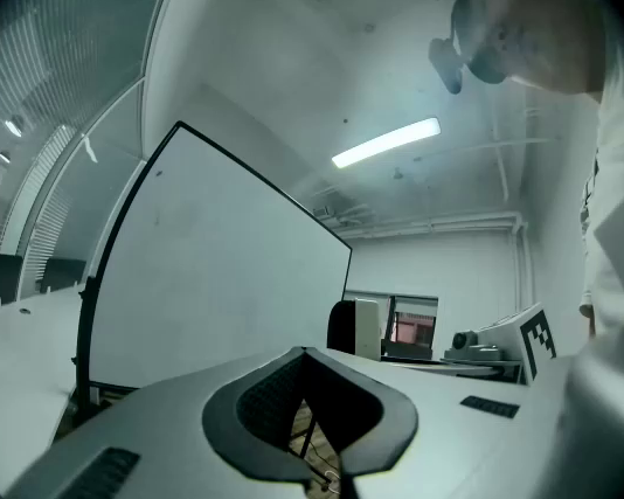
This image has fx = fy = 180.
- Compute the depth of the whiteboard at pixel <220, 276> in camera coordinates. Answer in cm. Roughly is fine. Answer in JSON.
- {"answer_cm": 57}
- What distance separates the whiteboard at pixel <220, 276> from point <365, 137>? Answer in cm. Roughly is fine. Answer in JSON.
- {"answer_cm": 273}
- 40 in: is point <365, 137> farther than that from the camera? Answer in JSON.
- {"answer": true}
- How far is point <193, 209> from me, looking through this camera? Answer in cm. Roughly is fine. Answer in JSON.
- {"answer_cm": 51}
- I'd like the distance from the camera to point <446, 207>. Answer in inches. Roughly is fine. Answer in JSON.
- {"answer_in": 88}
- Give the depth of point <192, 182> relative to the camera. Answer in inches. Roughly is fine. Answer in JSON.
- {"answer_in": 20}
